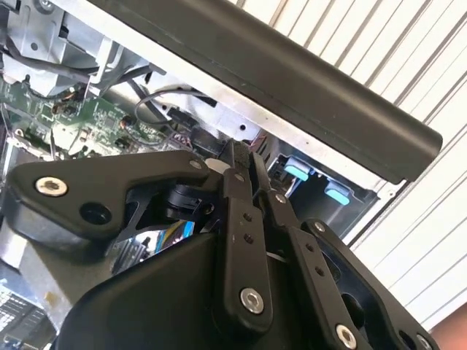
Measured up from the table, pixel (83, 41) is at 9.9 centimeters.
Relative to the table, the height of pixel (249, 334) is 29.7 centimeters.
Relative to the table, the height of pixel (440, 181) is 0.0 centimeters.
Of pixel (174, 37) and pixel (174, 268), pixel (174, 37) is lower.
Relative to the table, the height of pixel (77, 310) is 30.3 centimeters.
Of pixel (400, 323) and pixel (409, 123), pixel (400, 323) is higher.
